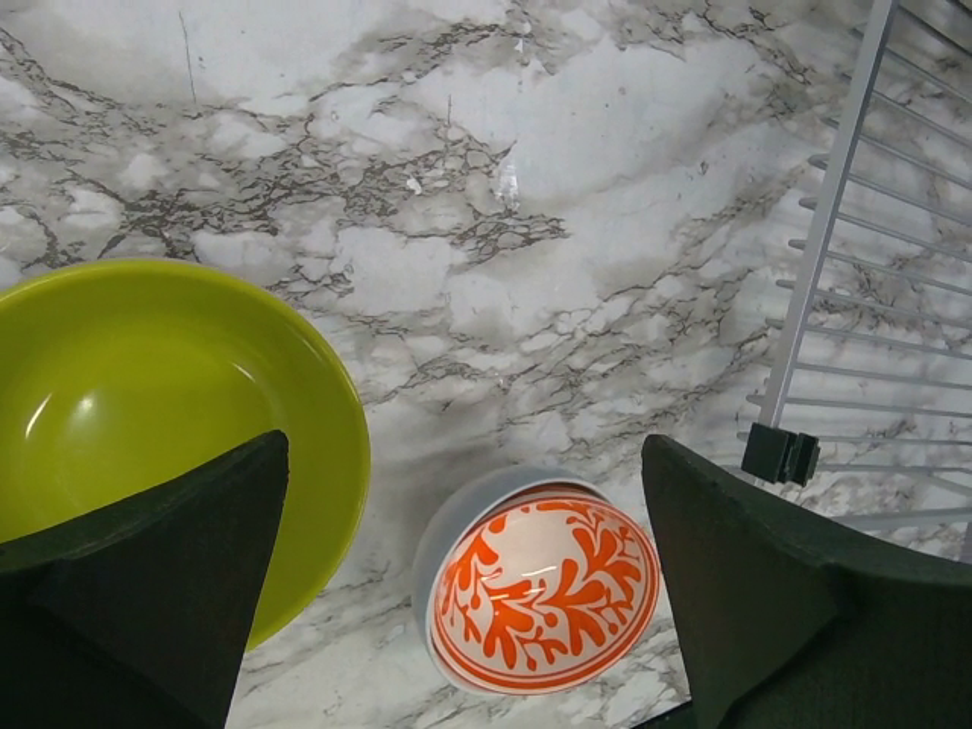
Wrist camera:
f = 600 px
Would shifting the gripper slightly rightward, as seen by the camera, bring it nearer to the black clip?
yes

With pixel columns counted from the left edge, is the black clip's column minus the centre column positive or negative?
positive

